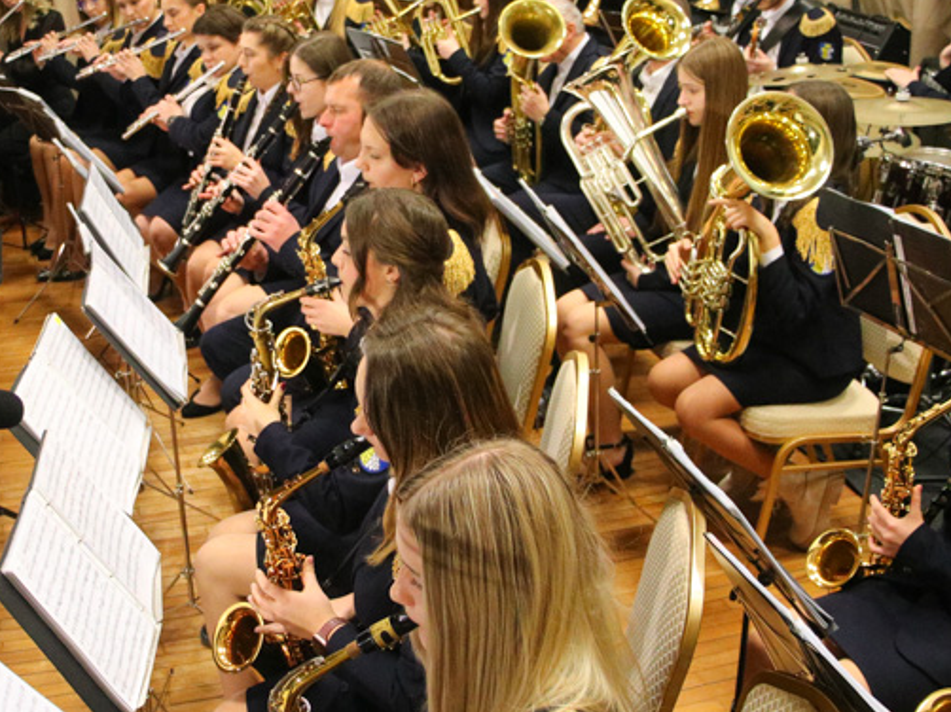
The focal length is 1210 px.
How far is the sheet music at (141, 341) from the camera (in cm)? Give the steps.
Edges: (86, 277), (188, 386)
True size ≈ 36.8 cm
Apparent size = √((188 − 86)² + (386 − 277)²) = 149 px
Distance = focal length × true size / apparent size = 1210 × 36.8 / 149 = 298.8 cm
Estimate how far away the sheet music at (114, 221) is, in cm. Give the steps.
Edges: (85, 183), (148, 286)
True size ≈ 35.8 cm
Apparent size = √((148 − 85)² + (286 − 183)²) = 121 px
Distance = focal length × true size / apparent size = 1210 × 35.8 / 121 = 358.0 cm
